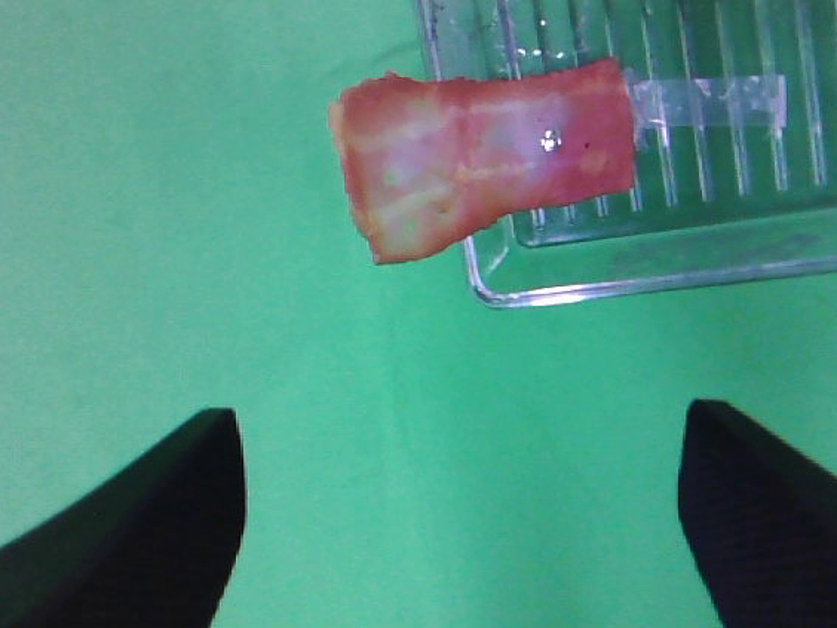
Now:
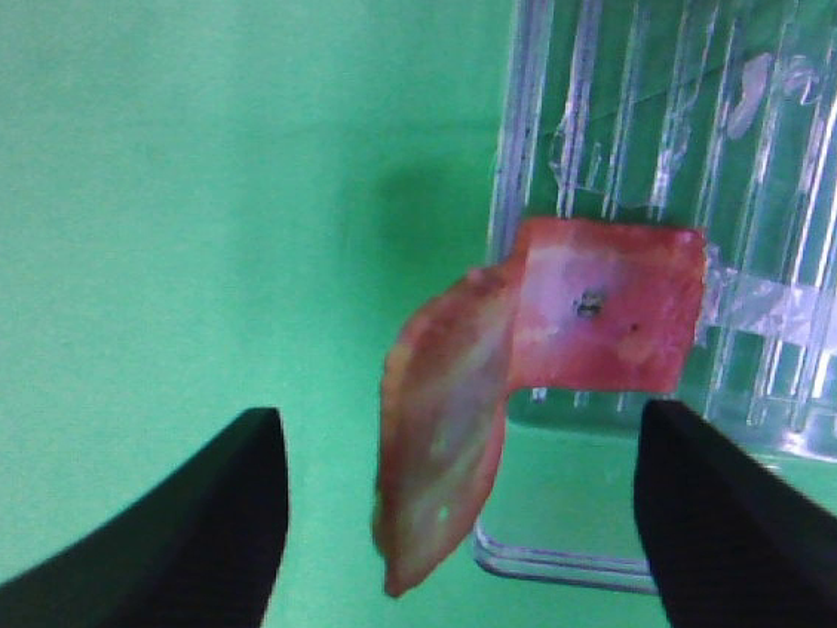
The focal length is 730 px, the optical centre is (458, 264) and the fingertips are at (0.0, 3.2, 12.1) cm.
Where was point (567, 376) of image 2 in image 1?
[550, 195]
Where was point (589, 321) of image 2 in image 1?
[555, 151]
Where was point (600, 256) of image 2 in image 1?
[547, 100]
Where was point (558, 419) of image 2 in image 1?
[557, 234]
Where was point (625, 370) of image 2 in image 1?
[591, 179]
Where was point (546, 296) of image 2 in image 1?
[517, 140]
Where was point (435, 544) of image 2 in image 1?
[409, 244]
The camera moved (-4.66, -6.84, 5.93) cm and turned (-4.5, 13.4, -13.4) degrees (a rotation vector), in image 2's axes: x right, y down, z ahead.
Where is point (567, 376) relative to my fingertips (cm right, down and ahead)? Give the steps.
Match in image 1: (550, 195)
Lens distortion: small
With the camera's turn undone = (550, 195) rotated by (4.5, -13.4, 13.4) degrees = (400, 141)
Shift in y = 141 - 376 = -235 px
Pixels from centre = 141 - 264 = -123 px
Depth = (focal length * move down - pixels from centre * move ahead) / shift = (730 * (-6.84) - (-123) * 5.93) / (-235) = (-4993.2 - (-729.39)) / (-235) = -4263.81 / (-235) = 18.1 cm
Right of the camera = (x - centre x) * depth / focal length = (567 - 458) * 18.1 / 730 = 2.7 cm
Down from the camera = (y - centre y) * depth / focal length = (376 - 264) * 18.1 / 730 = 2.8 cm
Offset = (right, down, depth) - fingertips = (2.7, 2.8, 18.1) - (0.0, 3.2, 12.1) = (2.7, -0.4, 6.0) cm
Between the fingers? no
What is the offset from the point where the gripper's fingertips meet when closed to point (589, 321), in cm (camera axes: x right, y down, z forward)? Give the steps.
Match in image 1: (555, 151)
Lens distortion: small
With the camera's turn undone = (555, 151) rotated by (4.5, -13.4, 13.4) degrees = (416, 99)
Shift in y = 99 - 321 = -222 px
Pixels from centre = 99 - 264 = -165 px
Depth = (focal length * move down - pixels from centre * move ahead) / shift = (730 * (-6.84) - (-165) * 5.93) / (-222) = (-4993.2 - (-978.45)) / (-222) = -4014.75 / (-222) = 18.1 cm
Right of the camera = (x - centre x) * depth / focal length = (589 - 458) * 18.1 / 730 = 3.2 cm
Down from the camera = (y - centre y) * depth / focal length = (321 - 264) * 18.1 / 730 = 1.4 cm
Offset = (right, down, depth) - fingertips = (3.2, 1.4, 18.1) - (0.0, 3.2, 12.1) = (3.2, -1.8, 6.0) cm
Between the fingers? no
